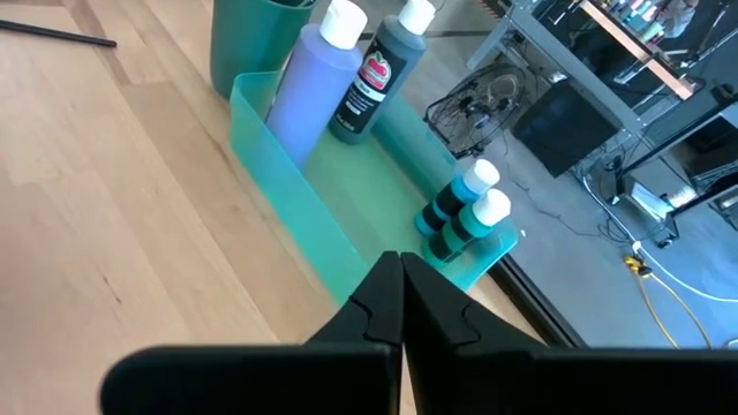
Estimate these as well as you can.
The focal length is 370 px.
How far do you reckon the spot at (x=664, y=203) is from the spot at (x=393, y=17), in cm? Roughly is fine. ~337 centimeters
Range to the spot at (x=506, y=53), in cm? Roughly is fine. ~290 centimeters
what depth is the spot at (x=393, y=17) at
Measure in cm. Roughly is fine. ~34 centimeters
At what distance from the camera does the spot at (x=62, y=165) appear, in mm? ~270 millimeters
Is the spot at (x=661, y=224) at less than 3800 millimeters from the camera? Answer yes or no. yes
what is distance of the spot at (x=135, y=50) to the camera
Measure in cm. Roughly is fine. ~36 centimeters
